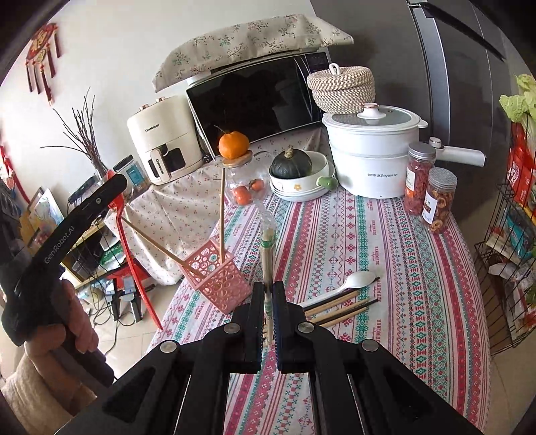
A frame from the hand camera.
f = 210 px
In the photo, is the green squash right or left of the air fryer? right
Going by the photo, to move the pink basket at (x=218, y=281) to where the woven basket at (x=342, y=87) is, would you go right or left? right
Would a finger opening of 5 cm be wide enough for the green squash? Yes or no? No
If the white electric pot at (x=372, y=157) were pushed to the air fryer, would it move closer to the viewer or farther from the viewer? farther
Thinking about the microwave at (x=258, y=100), would the pink basket at (x=218, y=281) need to go farther away from the camera or closer to the camera to end up in the same spot? farther
With the woven basket at (x=342, y=87) as the goal, is the required motion of the microwave at (x=258, y=100) to the left or to the right in the image? right
